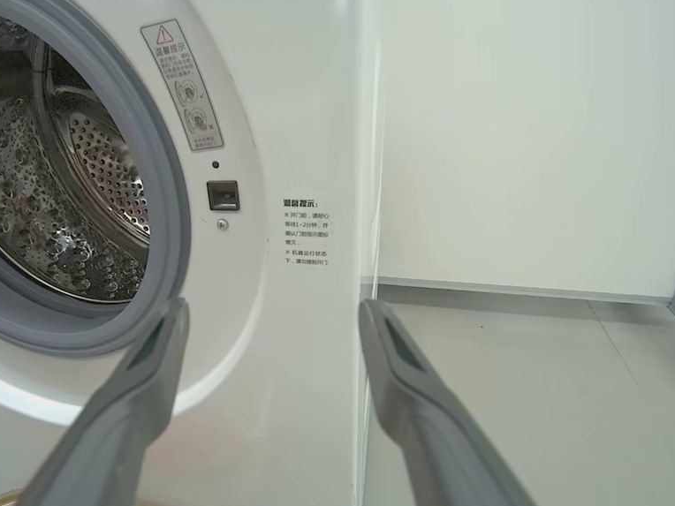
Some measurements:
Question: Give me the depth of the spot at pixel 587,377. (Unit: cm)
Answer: roughly 82.5 cm

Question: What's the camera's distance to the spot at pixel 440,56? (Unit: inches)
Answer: roughly 30.4 in

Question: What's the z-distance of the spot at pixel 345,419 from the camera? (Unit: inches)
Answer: roughly 13.6 in

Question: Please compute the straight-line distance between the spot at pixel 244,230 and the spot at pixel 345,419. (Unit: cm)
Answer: roughly 17.1 cm

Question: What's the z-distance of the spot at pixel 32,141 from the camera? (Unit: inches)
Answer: roughly 25.2 in

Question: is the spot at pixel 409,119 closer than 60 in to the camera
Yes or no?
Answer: yes

